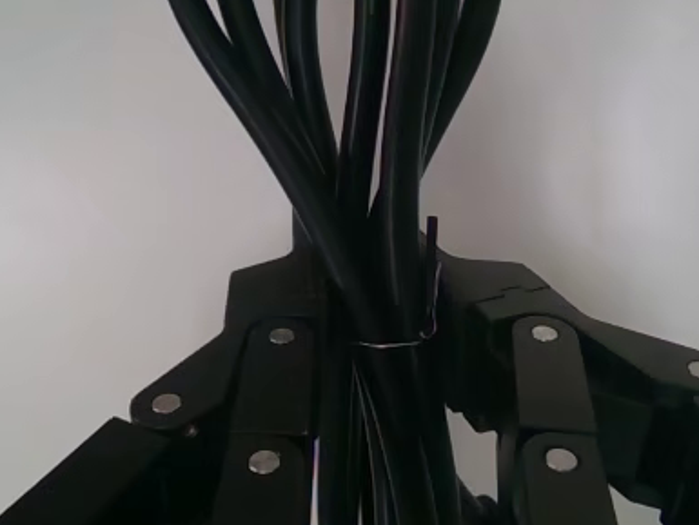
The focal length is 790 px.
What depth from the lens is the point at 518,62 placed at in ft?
0.76

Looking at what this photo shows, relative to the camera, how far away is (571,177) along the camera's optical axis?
0.767 feet

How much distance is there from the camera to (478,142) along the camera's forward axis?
0.24 metres

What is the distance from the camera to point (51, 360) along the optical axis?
0.27 metres

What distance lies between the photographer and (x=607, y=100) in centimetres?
23.0

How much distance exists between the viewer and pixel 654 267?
234 mm

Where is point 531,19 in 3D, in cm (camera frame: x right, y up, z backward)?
(5.2, 7.1, -22.9)

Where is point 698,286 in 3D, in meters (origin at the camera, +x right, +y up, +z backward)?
(0.100, -0.007, -0.233)

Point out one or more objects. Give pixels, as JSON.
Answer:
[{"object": "power cord", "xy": [347, 19]}]

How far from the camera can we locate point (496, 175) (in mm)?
237

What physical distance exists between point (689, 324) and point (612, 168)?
0.05 metres

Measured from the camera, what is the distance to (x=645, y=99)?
0.749ft
